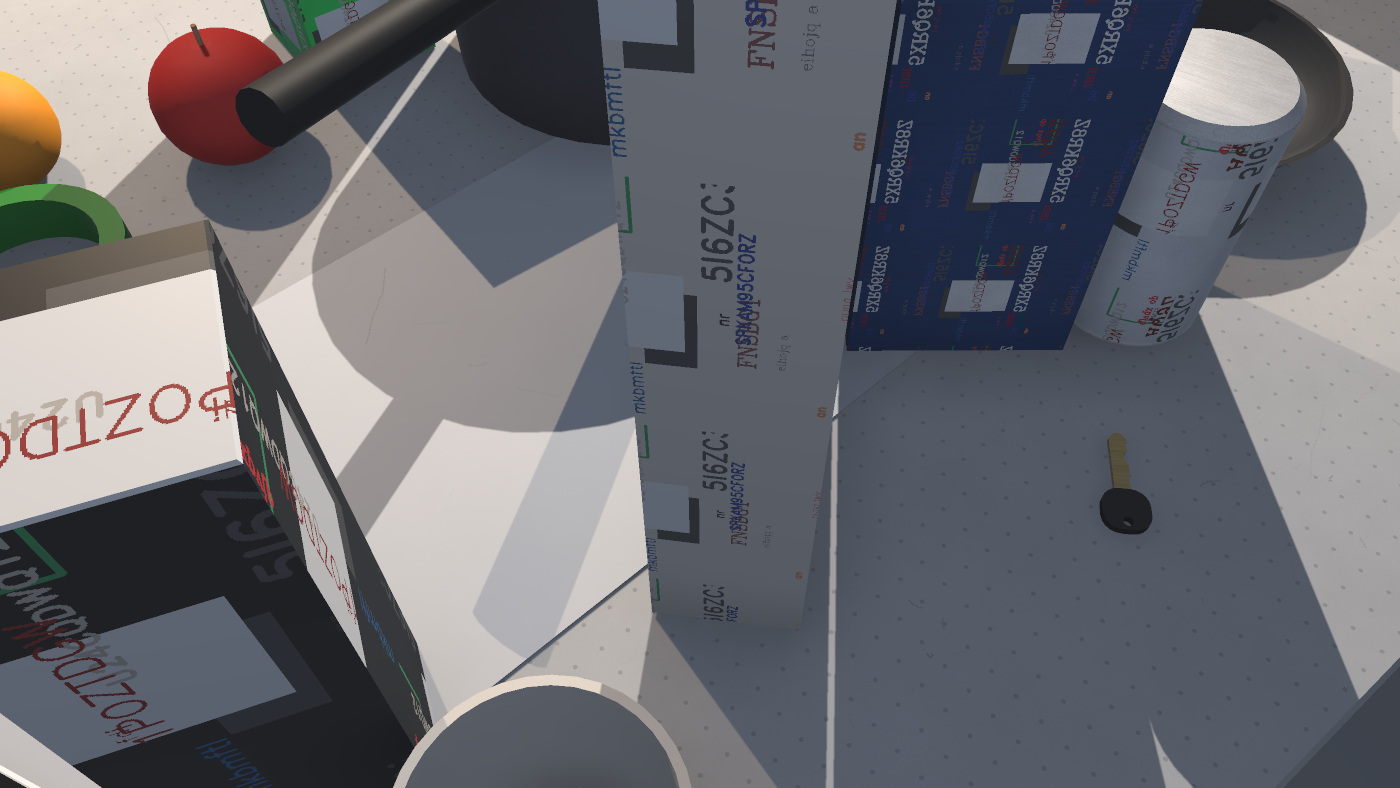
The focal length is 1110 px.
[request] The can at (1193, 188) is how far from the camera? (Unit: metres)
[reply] 0.414 m
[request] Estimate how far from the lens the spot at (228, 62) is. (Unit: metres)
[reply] 0.523 m
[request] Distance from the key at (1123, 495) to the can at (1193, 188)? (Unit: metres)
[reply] 0.121 m
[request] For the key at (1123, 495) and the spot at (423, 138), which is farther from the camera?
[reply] the spot at (423, 138)
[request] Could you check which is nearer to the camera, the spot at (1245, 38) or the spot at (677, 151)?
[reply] the spot at (677, 151)
